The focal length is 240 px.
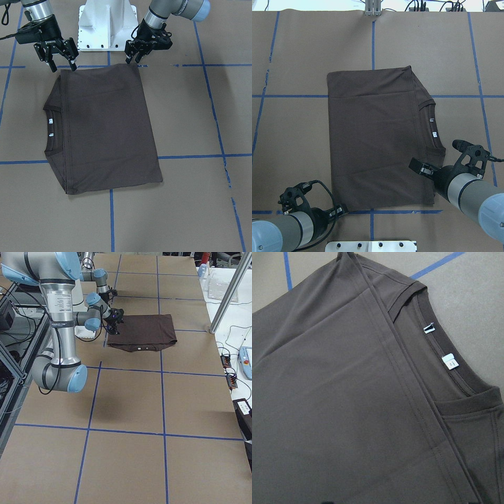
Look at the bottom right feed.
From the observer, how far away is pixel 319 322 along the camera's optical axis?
401 mm

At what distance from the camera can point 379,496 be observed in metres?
0.270

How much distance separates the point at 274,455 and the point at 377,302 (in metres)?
0.269

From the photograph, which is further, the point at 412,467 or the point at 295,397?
the point at 295,397

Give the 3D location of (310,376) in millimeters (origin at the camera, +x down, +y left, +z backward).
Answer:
(-3, 102, -369)

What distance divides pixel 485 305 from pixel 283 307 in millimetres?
350

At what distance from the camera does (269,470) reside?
342 mm

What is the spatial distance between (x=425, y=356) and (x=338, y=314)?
0.166m

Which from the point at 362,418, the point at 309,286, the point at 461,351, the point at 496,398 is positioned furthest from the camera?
the point at 309,286

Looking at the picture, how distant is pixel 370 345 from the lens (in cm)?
34.3

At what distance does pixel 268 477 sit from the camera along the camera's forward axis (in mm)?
338

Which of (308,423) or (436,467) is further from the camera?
(308,423)

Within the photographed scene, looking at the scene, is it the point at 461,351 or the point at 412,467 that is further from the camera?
the point at 461,351

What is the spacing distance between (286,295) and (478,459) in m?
0.424

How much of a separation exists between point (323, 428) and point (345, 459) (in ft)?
0.175

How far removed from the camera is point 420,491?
0.255 meters

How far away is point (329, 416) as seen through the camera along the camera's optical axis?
1.090 ft

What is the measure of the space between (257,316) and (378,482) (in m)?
0.396

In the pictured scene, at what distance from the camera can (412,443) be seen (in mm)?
275

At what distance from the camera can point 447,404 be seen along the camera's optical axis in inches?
10.76

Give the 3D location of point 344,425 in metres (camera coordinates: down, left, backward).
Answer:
(0.062, 0.044, -0.319)

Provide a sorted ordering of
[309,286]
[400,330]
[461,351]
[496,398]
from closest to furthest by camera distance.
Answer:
1. [496,398]
2. [461,351]
3. [400,330]
4. [309,286]

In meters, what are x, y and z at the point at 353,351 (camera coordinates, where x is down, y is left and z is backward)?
(-0.039, 0.035, -0.352)
